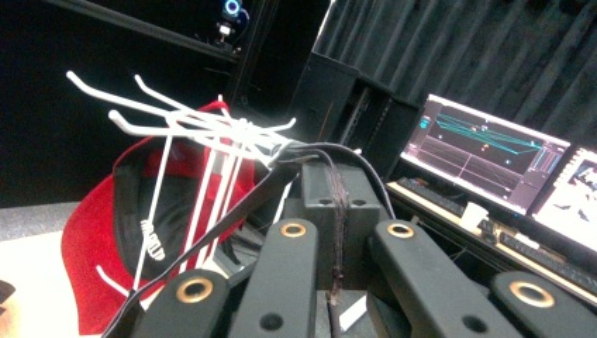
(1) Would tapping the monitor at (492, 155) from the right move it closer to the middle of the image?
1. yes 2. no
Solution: 1.
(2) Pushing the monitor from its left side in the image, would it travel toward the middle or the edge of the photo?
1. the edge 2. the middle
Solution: 1.
